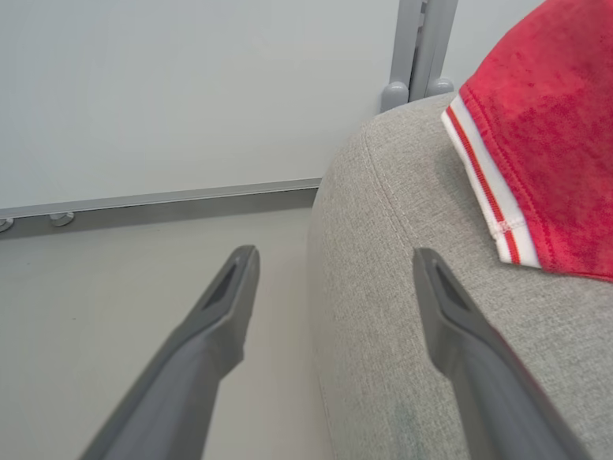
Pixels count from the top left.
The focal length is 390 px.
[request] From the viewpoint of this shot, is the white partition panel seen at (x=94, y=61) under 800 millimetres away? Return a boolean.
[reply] True
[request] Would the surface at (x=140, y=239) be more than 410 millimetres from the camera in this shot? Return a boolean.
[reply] True
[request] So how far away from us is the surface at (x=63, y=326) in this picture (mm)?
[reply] Approximately 539 millimetres.
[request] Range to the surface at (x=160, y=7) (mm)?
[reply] Approximately 442 millimetres.
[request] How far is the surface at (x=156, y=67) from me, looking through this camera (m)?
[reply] Approximately 0.486 metres.
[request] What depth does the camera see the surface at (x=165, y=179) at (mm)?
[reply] Approximately 602 millimetres.
